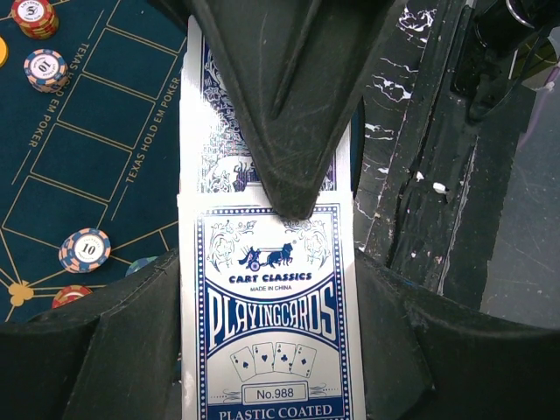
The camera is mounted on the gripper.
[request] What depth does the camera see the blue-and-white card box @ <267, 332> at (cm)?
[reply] approx. 12.1 centimeters
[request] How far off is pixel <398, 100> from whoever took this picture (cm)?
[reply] approx. 43.1 centimeters
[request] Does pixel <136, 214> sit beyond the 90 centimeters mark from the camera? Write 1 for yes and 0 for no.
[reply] 0
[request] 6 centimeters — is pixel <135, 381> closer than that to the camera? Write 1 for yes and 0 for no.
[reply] 0
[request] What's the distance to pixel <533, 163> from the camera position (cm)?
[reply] approx. 44.2 centimeters
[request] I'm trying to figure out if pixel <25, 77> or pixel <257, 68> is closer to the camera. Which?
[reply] pixel <257, 68>
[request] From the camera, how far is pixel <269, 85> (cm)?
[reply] approx. 11.1 centimeters
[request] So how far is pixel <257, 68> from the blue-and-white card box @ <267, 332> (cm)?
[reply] approx. 9.0 centimeters
